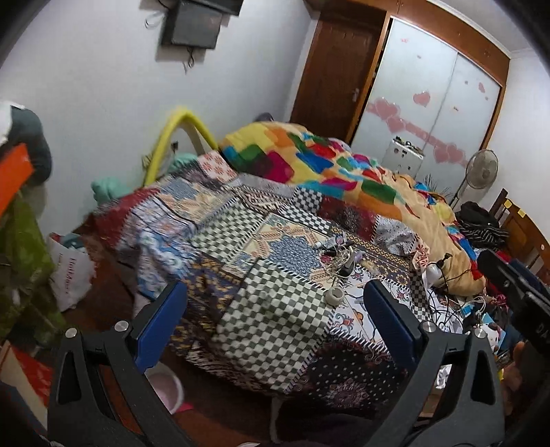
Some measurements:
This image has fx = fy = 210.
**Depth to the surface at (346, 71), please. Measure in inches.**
84.5 inches from the camera.

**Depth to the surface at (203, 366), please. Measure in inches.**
About 15.0 inches.

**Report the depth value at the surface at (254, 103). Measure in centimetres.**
Roughly 193.9 centimetres.

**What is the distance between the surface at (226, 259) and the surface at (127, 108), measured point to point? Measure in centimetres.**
Best guess: 101.6 centimetres.

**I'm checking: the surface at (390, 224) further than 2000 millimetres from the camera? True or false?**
False

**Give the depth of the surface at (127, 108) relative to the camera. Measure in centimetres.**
78.9 centimetres from the camera.

